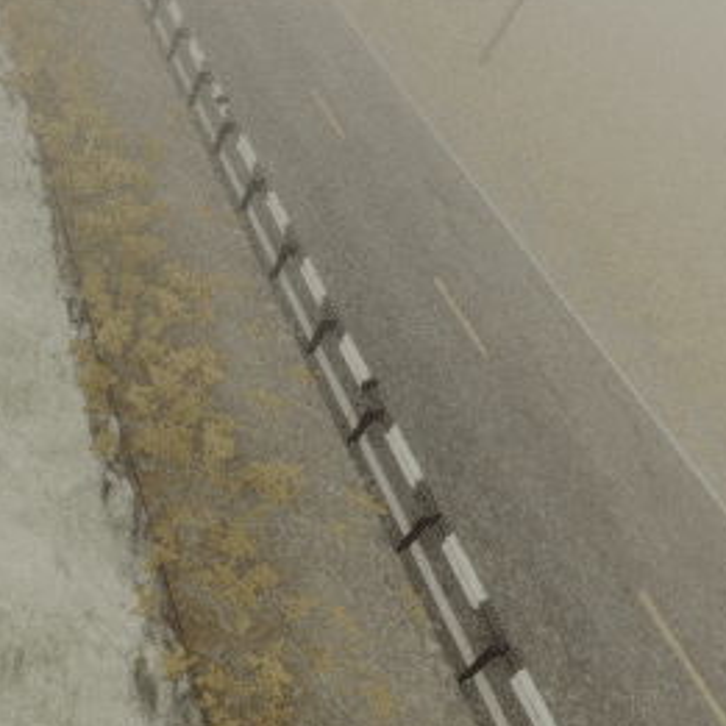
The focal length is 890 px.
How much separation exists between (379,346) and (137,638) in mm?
7307

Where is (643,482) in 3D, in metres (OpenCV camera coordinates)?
(4.91, 2.16, 16.60)

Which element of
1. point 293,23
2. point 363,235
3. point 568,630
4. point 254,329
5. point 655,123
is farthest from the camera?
point 655,123

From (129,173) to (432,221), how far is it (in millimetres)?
7059

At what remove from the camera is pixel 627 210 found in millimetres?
26720

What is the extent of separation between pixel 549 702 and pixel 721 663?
348 cm

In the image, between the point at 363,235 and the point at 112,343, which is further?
the point at 363,235

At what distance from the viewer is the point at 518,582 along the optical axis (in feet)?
43.7

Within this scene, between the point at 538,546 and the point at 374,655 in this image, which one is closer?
the point at 374,655

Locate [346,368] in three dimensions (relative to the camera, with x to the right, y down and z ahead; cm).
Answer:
(-36, 11, 1532)

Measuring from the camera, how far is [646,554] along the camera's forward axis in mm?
15050

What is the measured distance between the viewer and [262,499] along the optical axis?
12.6 m

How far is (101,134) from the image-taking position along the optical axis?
17283mm

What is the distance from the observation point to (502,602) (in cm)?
1290

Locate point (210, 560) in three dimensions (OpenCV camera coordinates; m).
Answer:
(-2.04, 2.59, 11.42)

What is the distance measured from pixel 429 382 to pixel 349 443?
2.50 m

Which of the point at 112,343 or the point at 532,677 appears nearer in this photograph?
the point at 532,677

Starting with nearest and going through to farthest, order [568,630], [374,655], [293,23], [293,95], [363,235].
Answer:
[374,655]
[568,630]
[363,235]
[293,95]
[293,23]

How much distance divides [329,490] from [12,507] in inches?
180

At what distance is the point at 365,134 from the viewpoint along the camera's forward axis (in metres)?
22.4

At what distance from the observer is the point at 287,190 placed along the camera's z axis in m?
18.8
